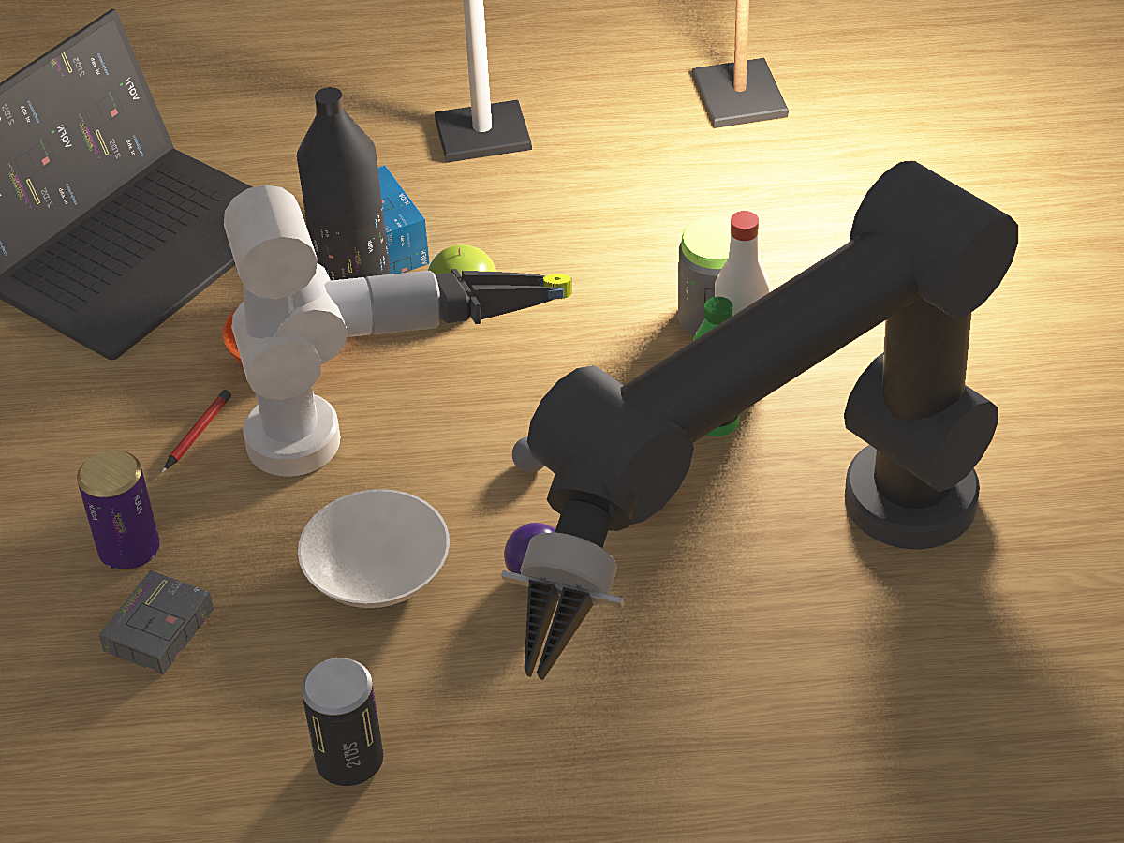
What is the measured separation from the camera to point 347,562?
222.0 centimetres

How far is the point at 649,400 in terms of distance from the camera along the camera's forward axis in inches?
76.79

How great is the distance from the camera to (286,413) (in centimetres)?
227.3

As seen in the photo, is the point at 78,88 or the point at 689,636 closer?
the point at 689,636

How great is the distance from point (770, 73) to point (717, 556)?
0.834 m

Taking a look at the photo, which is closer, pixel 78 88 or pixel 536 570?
pixel 536 570

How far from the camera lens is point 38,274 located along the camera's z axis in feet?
8.360

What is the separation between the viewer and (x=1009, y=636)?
212.8 cm

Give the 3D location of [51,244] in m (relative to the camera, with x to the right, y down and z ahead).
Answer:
(-0.626, -0.218, 2.589)

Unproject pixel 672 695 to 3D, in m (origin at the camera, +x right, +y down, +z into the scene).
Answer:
(0.109, 0.271, 2.089)

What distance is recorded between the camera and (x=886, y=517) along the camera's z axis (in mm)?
2199

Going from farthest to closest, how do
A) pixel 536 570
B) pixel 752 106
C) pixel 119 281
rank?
pixel 752 106, pixel 119 281, pixel 536 570

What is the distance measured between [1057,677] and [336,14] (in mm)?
1427

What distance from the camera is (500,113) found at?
2.740m

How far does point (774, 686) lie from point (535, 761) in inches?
9.89

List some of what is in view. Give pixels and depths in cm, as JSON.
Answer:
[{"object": "can", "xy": [343, 721], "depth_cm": 194.8}, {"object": "bowl", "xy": [374, 548], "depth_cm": 223.3}]

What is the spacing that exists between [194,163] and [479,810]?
1057 millimetres

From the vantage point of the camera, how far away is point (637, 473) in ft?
6.347
